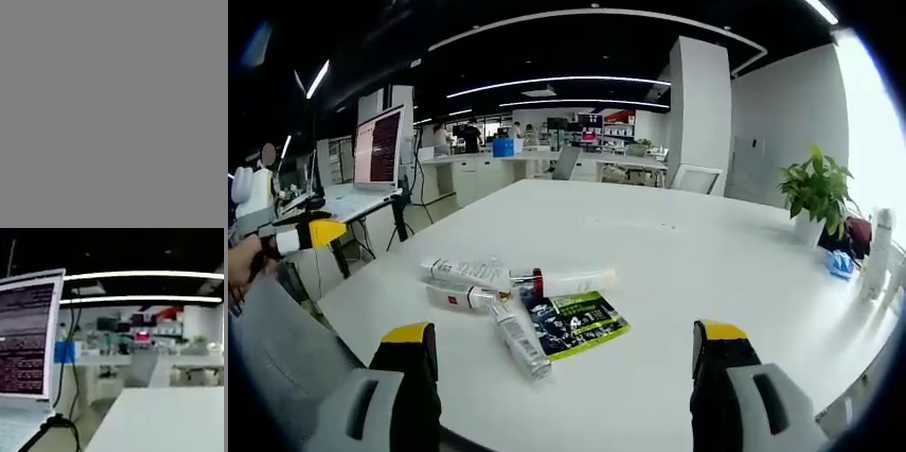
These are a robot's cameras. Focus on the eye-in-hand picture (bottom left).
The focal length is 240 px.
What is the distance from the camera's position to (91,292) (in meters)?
5.668

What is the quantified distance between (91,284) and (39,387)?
17.789ft

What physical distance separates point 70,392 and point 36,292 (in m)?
2.515

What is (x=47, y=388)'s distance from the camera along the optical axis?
37.7 centimetres

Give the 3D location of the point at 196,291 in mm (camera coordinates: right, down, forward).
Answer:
(2013, -1253, 5531)

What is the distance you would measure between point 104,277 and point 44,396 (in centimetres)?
524.4

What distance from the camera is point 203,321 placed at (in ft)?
16.589

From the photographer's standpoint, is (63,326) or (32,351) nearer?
(32,351)

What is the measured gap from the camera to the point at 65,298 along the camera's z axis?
5.644 metres

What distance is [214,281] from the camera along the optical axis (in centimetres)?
488.0

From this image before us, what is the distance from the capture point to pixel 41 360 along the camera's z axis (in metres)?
0.389

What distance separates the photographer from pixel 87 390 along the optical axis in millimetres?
3251

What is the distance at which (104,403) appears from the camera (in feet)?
10.918

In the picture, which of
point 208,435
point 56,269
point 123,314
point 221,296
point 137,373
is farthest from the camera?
point 123,314

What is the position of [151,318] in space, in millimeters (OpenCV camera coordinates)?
(873, -490, 5246)

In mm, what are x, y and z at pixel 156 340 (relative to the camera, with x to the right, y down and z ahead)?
(989, 12, 5252)

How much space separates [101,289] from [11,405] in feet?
17.790

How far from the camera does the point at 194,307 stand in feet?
16.692

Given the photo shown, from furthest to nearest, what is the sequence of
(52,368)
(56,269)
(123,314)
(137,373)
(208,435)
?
(123,314) > (137,373) > (208,435) > (56,269) > (52,368)

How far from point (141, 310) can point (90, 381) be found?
272.3 cm

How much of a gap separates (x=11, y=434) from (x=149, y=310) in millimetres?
5189

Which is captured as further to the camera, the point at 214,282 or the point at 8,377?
the point at 214,282

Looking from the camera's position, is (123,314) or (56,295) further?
(123,314)
